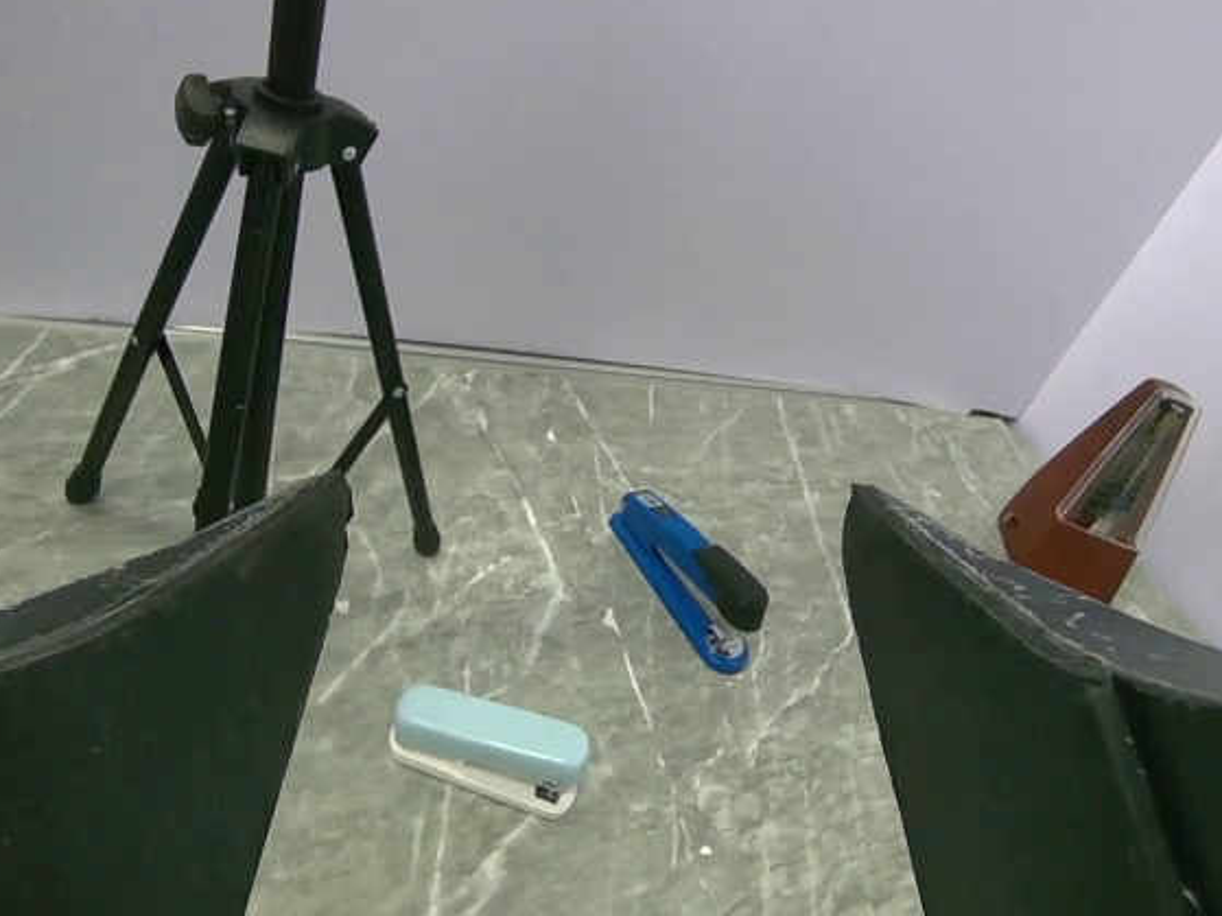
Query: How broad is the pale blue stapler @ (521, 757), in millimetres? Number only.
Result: 49
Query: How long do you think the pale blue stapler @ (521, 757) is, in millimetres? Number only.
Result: 101
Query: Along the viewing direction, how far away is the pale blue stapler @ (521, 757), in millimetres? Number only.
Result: 437
